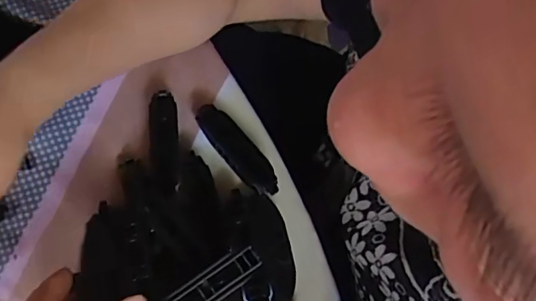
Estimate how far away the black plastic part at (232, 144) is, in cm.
36.3
